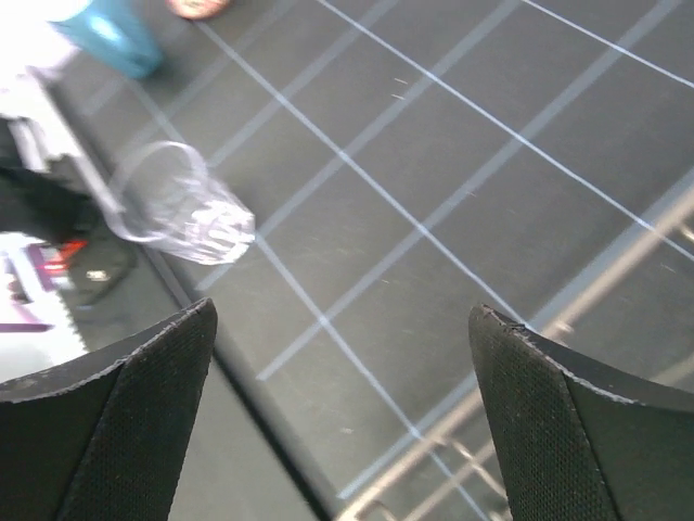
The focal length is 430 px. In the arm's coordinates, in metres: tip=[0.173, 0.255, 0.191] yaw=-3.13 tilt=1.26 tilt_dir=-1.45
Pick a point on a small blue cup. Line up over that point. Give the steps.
Small blue cup: pixel (106, 29)
Spot straight below the gripper: (418, 369)
Gap right in the picture ~ -0.280 m
Gap up in the picture ~ 0.325 m
Picture right, in the arm's axes = (cos(yaw), sin(yaw)) = (cos(-3.13), sin(-3.13)) = (-1.000, -0.012)
Picture up, in the arm's axes = (-sin(yaw), cos(yaw)) = (0.012, -1.000)
Move = gap right * picture right + gap up * picture up = -0.280 * (-1.000, -0.012) + 0.325 * (0.012, -1.000) = (0.284, -0.322) m
Goal = tip + move = (0.173, 0.255) + (0.284, -0.322) = (0.457, -0.067) m
Distance to move = sqrt(0.284**2 + (-0.322)**2) = 0.429 m
Lined up before the move (within 0.02 m)? 0.429 >= 0.02, so no
